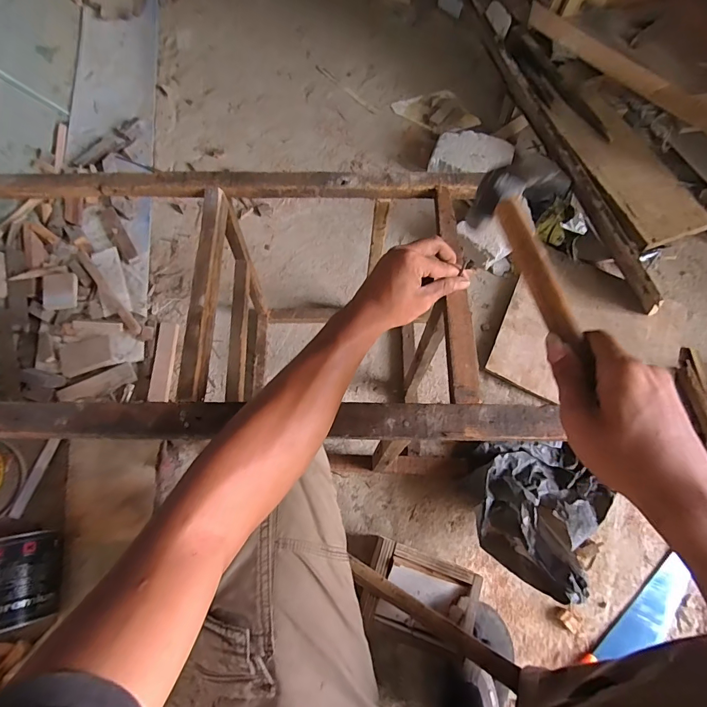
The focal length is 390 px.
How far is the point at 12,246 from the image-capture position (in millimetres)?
822

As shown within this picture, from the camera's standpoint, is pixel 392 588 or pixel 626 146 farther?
pixel 626 146

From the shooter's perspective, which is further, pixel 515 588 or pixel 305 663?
pixel 515 588

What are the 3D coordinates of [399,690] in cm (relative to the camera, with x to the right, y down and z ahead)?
(7.5, 55.2, 63.1)

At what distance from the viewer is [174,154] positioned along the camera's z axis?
1.03m

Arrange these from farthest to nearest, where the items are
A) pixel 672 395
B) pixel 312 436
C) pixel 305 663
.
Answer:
pixel 305 663 → pixel 312 436 → pixel 672 395

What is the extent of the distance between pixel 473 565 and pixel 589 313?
1.955 ft

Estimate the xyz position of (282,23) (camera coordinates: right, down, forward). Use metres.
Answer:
(-0.232, -1.076, 1.257)

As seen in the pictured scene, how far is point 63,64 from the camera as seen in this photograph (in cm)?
110.1

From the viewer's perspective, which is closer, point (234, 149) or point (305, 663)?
point (305, 663)

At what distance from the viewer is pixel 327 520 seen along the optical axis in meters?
0.44

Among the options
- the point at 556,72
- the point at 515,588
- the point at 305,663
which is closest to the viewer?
the point at 305,663

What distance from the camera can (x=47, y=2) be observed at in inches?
42.91

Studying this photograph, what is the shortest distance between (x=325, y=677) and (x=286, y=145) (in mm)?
1127

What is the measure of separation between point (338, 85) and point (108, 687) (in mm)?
1372

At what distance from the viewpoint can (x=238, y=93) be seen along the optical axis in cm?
113.8

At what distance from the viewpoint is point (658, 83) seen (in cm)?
104.6

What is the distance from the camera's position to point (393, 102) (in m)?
1.14

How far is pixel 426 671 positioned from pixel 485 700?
9.9 cm

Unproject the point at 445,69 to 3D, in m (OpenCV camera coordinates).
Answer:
(0.284, -0.878, 1.190)

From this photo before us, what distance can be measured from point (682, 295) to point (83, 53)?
5.784ft

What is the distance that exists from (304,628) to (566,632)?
1.716 ft

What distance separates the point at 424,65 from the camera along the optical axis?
1194 mm
